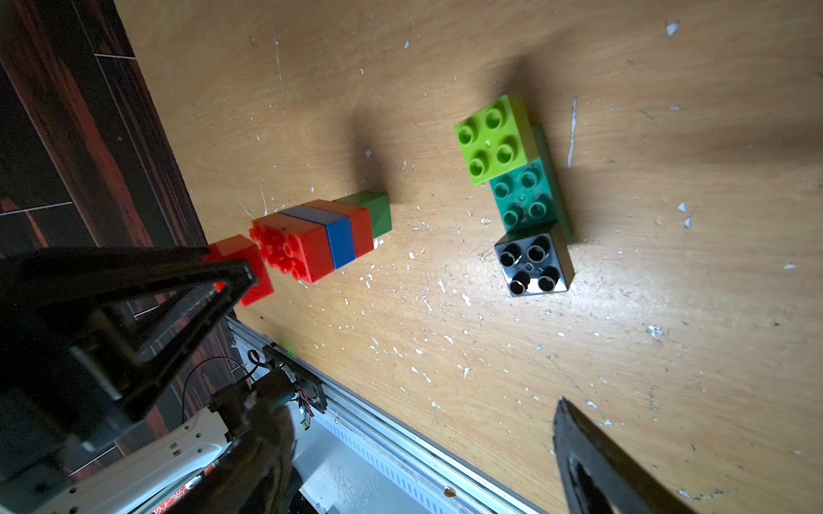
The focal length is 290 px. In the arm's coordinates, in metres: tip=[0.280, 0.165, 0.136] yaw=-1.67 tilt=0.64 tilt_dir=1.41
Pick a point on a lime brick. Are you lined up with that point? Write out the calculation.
Lime brick: at (494, 137)
Spot straight below the gripper: (515, 296)
Error right in the image ~ -0.023 m
Error up in the image ~ 0.075 m
Image right, in the arm's axes = (cos(yaw), sin(yaw)) = (cos(-1.67), sin(-1.67)) = (-0.099, -0.995)
Image up, in the arm's axes = (-sin(yaw), cos(yaw)) = (0.995, -0.099)
Move = error right * image right + error up * image up = -0.023 * (-0.099, -0.995) + 0.075 * (0.995, -0.099) = (0.077, 0.015) m
Target = tip + move = (0.280, 0.165) + (0.077, 0.015) = (0.357, 0.180) m
Length of the move = sqrt(0.077**2 + 0.015**2) = 0.078 m
Lined up (within 0.02 m)? 0.078 >= 0.02, so no
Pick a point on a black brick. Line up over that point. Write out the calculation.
Black brick: at (533, 265)
Spot straight below the gripper: (515, 296)
Error right in the image ~ 0.005 m
Error up in the image ~ 0.018 m
Image right, in the arm's axes = (cos(yaw), sin(yaw)) = (cos(-1.67), sin(-1.67)) = (-0.099, -0.995)
Image up, in the arm's axes = (-sin(yaw), cos(yaw)) = (0.995, -0.099)
Move = error right * image right + error up * image up = 0.005 * (-0.099, -0.995) + 0.018 * (0.995, -0.099) = (0.017, -0.007) m
Target = tip + move = (0.280, 0.165) + (0.017, -0.007) = (0.297, 0.158) m
Length of the move = sqrt(0.017**2 + (-0.007)**2) = 0.018 m
Lined up before the move (within 0.02 m)? 0.018 < 0.02, so yes
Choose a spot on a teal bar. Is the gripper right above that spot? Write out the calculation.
Teal bar: at (530, 195)
Spot straight below the gripper: (515, 296)
Error right in the image ~ -0.007 m (measured in the arm's xy plane; from this camera angle, the point appears right of the landing spot)
Error up in the image ~ 0.048 m
Image right, in the arm's axes = (cos(yaw), sin(yaw)) = (cos(-1.67), sin(-1.67)) = (-0.099, -0.995)
Image up, in the arm's axes = (-sin(yaw), cos(yaw)) = (0.995, -0.099)
Move = error right * image right + error up * image up = -0.007 * (-0.099, -0.995) + 0.048 * (0.995, -0.099) = (0.048, 0.002) m
Target = tip + move = (0.280, 0.165) + (0.048, 0.002) = (0.328, 0.167) m
Length of the move = sqrt(0.048**2 + 0.002**2) = 0.048 m
Lined up (within 0.02 m)? 0.048 >= 0.02, so no
